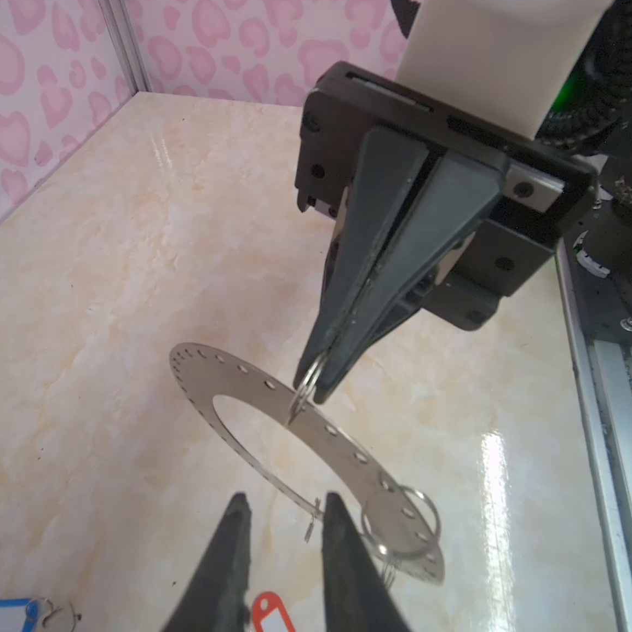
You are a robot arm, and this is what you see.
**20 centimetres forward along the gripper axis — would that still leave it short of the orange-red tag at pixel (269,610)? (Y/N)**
N.

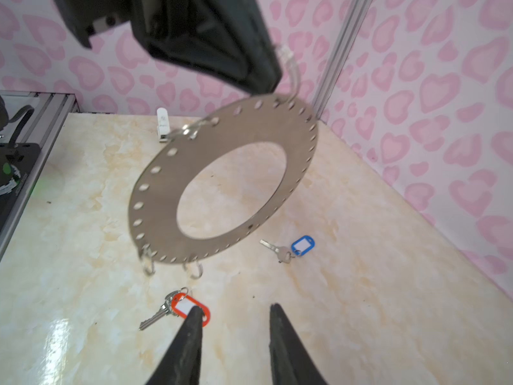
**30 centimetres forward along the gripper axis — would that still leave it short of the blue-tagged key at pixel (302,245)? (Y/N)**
N.

